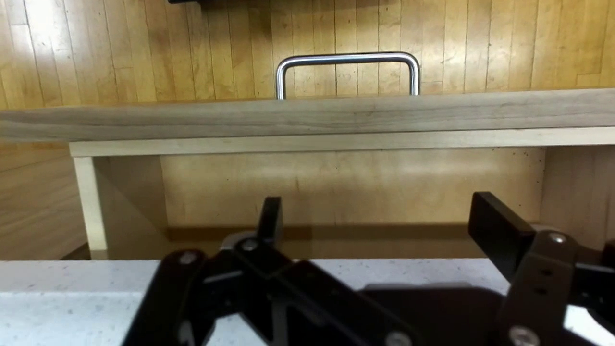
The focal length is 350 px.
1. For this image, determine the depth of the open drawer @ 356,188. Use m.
0.317 m
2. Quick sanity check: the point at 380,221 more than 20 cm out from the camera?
yes
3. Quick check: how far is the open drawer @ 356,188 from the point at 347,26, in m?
0.748 m
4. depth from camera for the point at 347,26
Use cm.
94.5 cm
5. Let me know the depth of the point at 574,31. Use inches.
35.8 in
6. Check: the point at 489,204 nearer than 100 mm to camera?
no
